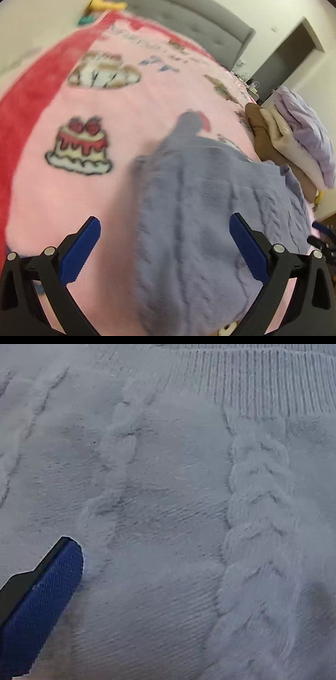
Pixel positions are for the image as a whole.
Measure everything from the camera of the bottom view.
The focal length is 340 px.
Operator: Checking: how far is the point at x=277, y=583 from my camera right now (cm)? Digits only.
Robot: 13.7
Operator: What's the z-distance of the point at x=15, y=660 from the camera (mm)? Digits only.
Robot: 75
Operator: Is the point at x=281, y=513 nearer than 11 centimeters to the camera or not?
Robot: No
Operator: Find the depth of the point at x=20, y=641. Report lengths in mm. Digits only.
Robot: 80
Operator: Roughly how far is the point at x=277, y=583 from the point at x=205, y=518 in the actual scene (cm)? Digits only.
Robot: 4.5
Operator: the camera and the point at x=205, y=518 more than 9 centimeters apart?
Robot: Yes
